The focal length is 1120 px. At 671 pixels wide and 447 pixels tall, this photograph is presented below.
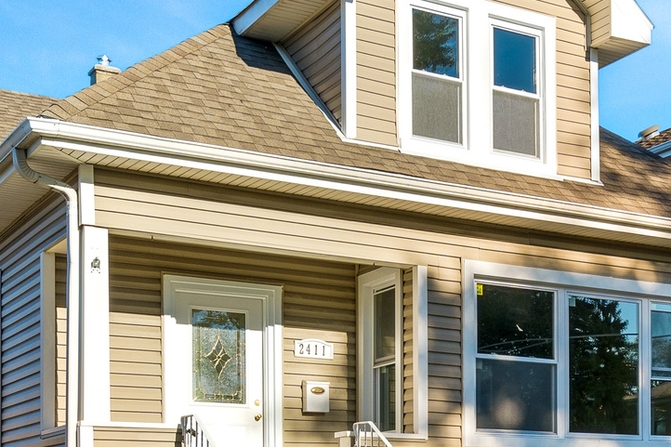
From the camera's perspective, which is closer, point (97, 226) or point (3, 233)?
point (97, 226)

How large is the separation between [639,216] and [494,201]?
5.65ft

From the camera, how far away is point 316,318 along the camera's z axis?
10535mm

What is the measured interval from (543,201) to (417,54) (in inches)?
73.1

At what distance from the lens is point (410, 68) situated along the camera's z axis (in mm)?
10733

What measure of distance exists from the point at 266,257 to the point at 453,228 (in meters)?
1.74

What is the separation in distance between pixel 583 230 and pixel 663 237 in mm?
964

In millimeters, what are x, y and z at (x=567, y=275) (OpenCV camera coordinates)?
(2219, 506, 10871)

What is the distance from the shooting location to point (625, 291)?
36.9 feet

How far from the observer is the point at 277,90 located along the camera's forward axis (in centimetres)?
1053

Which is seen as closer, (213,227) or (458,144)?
(213,227)

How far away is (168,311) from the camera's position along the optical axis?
962cm

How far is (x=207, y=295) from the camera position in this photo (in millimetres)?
9911

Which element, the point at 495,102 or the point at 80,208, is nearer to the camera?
the point at 80,208

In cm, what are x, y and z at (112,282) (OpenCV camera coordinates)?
(-188, 49, 940)

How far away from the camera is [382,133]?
1040cm

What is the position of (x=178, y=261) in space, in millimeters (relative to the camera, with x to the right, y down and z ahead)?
(-1368, 333, 9763)

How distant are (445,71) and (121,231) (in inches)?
154

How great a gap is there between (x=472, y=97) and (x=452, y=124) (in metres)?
0.34

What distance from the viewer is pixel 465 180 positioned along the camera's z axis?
10.3m

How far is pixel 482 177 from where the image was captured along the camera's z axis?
1060cm
